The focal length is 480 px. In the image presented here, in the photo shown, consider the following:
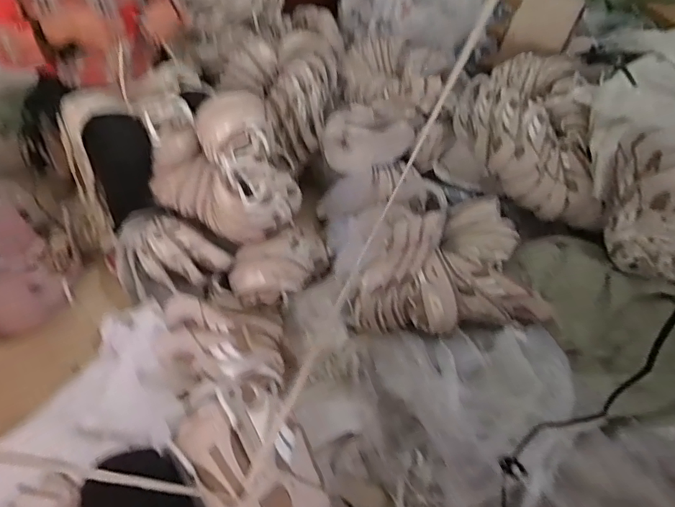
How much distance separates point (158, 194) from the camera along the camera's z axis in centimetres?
116.1

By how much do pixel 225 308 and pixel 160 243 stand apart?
0.29 m

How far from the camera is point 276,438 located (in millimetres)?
550

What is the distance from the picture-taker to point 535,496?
794 millimetres

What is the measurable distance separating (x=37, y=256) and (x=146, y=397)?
1.915 ft

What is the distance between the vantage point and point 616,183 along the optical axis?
115.0 cm

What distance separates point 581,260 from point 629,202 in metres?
0.16

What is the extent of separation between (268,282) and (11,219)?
758mm

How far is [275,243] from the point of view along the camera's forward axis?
1.10 metres

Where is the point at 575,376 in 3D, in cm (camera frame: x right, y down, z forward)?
(42.4, 21.9, 84.8)

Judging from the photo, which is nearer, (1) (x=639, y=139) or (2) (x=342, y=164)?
(1) (x=639, y=139)

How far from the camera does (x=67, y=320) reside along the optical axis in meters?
1.18

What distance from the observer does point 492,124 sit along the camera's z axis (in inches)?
50.85

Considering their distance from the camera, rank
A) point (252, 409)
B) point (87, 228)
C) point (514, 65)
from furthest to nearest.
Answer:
point (514, 65) > point (87, 228) > point (252, 409)

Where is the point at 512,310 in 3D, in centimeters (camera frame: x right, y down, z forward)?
(35.9, 11.6, 97.5)

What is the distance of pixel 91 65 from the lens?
1.15m

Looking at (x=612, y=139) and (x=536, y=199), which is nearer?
(x=612, y=139)

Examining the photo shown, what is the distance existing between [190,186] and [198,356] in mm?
409

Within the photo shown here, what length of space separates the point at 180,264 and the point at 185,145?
27.3 centimetres

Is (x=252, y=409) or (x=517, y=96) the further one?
(x=517, y=96)

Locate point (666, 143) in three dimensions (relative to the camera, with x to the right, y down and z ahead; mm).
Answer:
(776, -259, 1123)

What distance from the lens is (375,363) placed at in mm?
1013

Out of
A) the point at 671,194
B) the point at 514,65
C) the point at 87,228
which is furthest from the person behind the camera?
the point at 514,65
